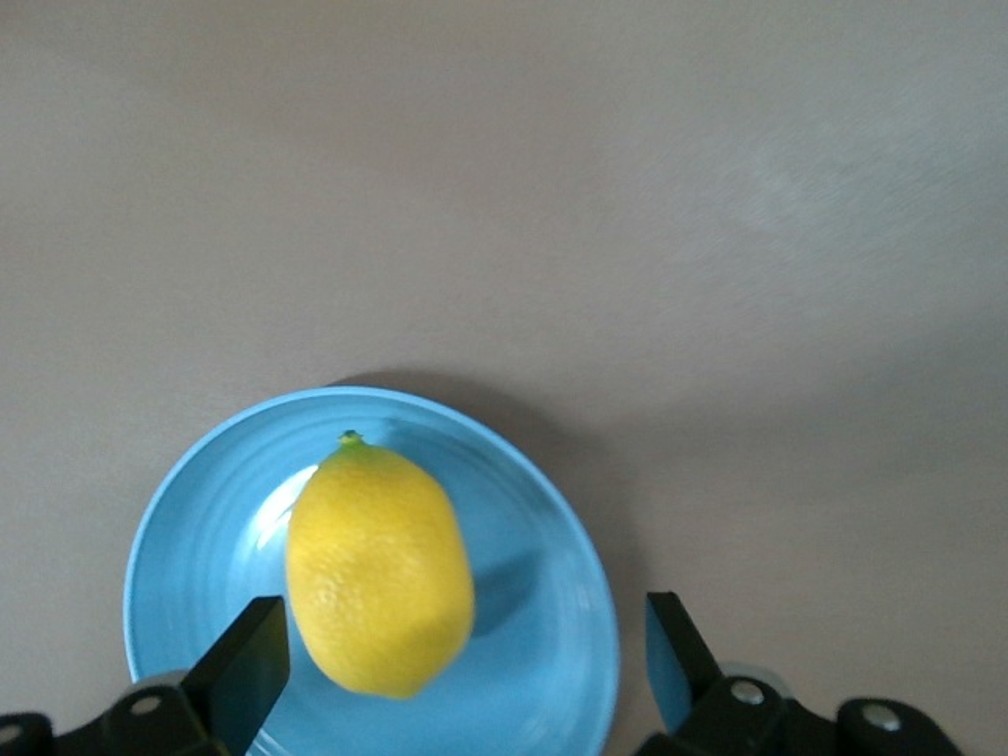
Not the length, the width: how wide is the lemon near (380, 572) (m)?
0.059 meters or so.
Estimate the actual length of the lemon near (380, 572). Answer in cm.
Roughly 9.1 centimeters.
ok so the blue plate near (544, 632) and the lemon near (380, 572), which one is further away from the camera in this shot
Probably the blue plate.
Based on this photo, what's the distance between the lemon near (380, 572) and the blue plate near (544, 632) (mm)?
Around 74 millimeters.
